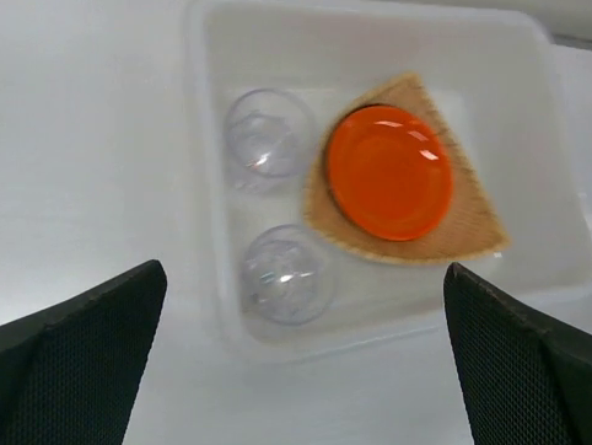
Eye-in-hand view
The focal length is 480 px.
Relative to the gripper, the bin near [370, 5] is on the right.
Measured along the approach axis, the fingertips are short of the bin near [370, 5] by 38 cm.
